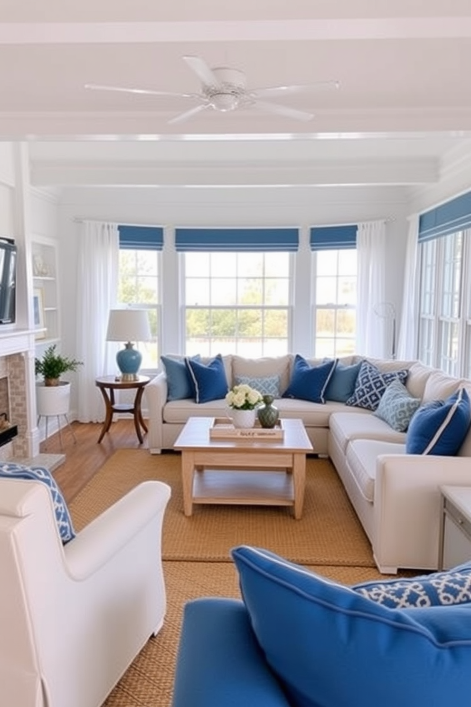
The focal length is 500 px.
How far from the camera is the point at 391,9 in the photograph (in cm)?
199

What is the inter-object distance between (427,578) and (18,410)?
165 inches

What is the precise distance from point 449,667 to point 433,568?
7.03ft

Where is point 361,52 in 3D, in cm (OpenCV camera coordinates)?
(60, -144, 241)

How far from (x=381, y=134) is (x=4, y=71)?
2226mm

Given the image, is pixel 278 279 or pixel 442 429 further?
pixel 278 279

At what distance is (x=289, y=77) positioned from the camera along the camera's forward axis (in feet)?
9.02

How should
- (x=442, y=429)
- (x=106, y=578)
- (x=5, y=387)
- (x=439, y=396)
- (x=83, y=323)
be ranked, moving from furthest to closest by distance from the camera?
1. (x=83, y=323)
2. (x=5, y=387)
3. (x=439, y=396)
4. (x=442, y=429)
5. (x=106, y=578)

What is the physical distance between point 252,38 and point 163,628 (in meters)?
2.56

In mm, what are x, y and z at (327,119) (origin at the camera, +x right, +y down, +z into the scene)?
(576, -1468, 3143)

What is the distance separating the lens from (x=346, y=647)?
2.63ft

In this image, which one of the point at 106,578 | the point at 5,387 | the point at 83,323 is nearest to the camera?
the point at 106,578

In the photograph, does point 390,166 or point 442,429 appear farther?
point 390,166

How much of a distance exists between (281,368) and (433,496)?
8.90 ft

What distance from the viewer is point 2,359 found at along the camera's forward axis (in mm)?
4438

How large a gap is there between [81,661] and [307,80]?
289 centimetres

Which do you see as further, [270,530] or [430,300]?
[430,300]

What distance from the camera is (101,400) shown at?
6012mm

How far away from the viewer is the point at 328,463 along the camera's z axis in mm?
4488

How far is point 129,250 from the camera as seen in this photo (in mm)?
6051

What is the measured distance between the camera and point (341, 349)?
607 cm

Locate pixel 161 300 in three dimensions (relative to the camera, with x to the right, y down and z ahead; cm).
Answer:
(-90, -65, 613)

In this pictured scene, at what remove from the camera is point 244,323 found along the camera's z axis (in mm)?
6191
